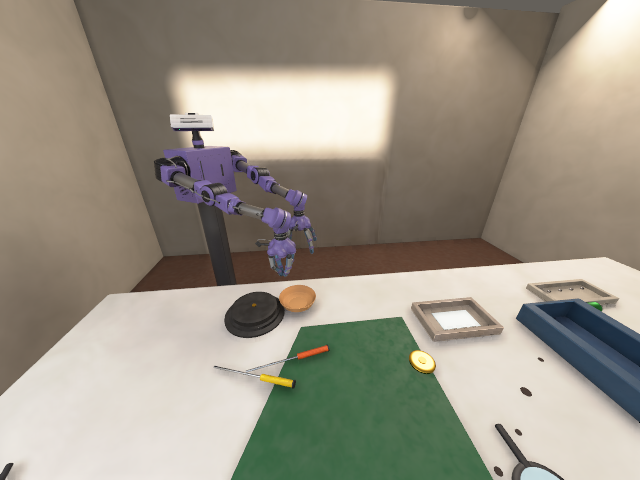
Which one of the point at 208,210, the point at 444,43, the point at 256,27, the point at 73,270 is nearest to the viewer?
the point at 208,210

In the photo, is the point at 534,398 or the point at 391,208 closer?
the point at 534,398

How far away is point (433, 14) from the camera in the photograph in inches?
88.23

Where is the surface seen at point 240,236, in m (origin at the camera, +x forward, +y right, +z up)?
(3.006, -1.047, 0.046)

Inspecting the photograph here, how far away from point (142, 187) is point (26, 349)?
1.740m

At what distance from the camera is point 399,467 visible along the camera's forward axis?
1.947 ft

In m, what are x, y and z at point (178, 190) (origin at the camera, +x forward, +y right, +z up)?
(1.405, -0.871, 0.305)

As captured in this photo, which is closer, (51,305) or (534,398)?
(534,398)

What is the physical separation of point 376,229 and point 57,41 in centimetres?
344.6

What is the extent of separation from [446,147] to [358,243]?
1.636 m

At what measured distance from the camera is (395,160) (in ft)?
9.271

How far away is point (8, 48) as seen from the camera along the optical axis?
1.424 meters

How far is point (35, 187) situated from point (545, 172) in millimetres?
4592

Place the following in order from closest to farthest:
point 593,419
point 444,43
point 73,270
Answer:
1. point 593,419
2. point 73,270
3. point 444,43

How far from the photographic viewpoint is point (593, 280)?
1356 mm

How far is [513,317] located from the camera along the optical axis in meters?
1.091

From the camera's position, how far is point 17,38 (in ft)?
4.841

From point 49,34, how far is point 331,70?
7.282ft

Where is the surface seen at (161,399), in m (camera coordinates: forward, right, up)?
(0.759, -0.527, -0.531)

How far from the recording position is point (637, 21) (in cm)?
184.9

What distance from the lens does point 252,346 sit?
943 mm

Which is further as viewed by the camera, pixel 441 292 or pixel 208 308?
pixel 441 292

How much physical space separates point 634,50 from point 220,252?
12.172 ft
